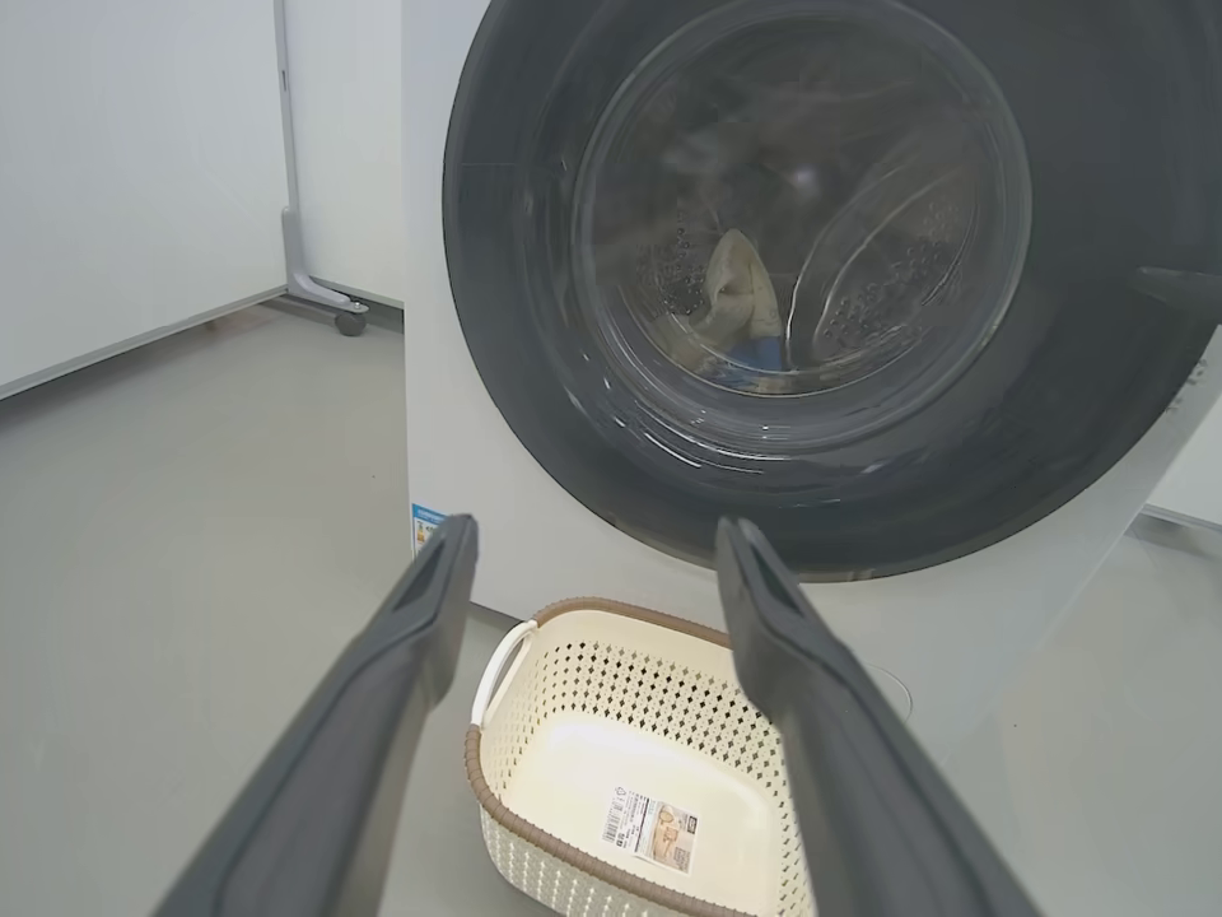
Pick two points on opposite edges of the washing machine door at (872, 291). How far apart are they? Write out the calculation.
Physical span ≈ 46.3 cm
Opposite edges: (451, 291), (1204, 291)
Apparent span = 1204 - 451 = 753 px
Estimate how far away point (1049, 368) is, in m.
0.374
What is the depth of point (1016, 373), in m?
0.387
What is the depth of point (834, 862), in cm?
6.2
